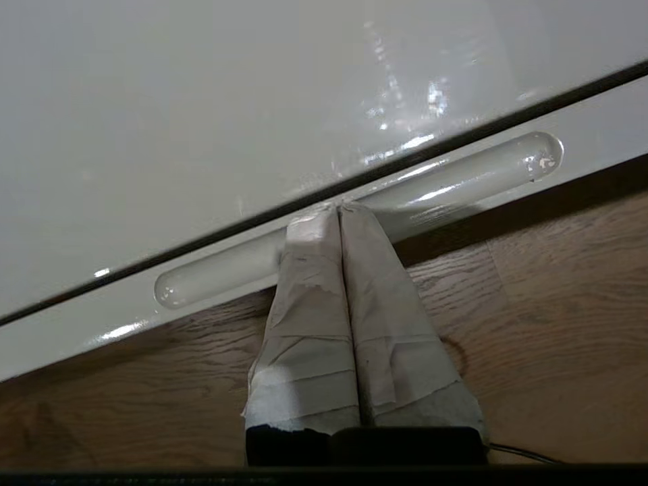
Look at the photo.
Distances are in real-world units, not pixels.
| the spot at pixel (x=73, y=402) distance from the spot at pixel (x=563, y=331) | 818 mm |
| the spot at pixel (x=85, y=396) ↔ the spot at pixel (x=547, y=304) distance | 774 mm |
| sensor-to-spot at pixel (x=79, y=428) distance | 785 mm |
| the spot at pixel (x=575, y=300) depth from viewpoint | 550 mm |
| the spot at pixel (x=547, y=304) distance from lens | 555 mm |
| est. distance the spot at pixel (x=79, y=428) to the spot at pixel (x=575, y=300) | 851 mm |
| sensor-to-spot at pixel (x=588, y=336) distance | 555 mm |
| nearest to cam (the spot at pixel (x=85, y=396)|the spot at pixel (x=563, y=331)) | the spot at pixel (x=563, y=331) |
